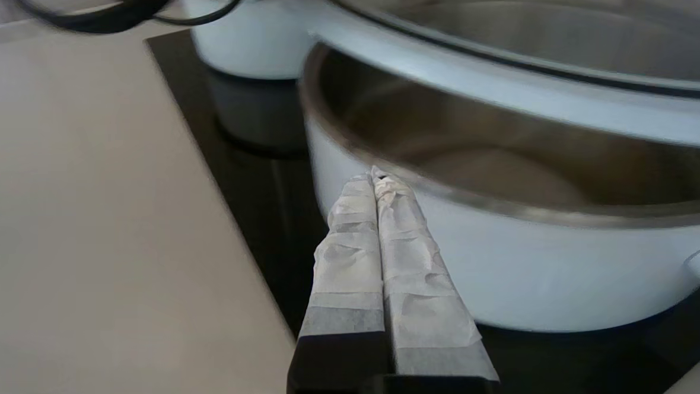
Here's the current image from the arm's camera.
- Does the camera see pixel (186, 268) at a greater distance than pixel (353, 331)?
(a) Yes
(b) No
- a
- I'm trying to figure out if pixel (234, 130) or pixel (334, 76) is closer to the camera. Which?
(a) pixel (234, 130)
(b) pixel (334, 76)
- b
- Give me the range from the camera to pixel (311, 186).
(a) 0.356 meters
(b) 0.647 meters
(c) 1.174 meters
- a
- dist pixel (353, 331) to pixel (336, 88)?
(a) 0.278 meters
(b) 0.429 meters
- a
- Please tell me the depth of pixel (336, 88) as seen from the camera.
(a) 0.176 meters
(b) 0.096 meters
(c) 0.325 meters
(d) 0.052 meters
- c
- Checking: how far is pixel (131, 317) from my camera right now?
(a) 0.261 meters
(b) 0.153 meters
- a
- Calculate the distance from pixel (186, 268) to pixel (334, 76).
(a) 0.195 meters
(b) 0.104 meters
- a
- Pixel (234, 130) and pixel (131, 317): distance?
(a) 0.425 meters
(b) 0.741 meters
(c) 0.244 meters
(d) 0.140 meters
- c
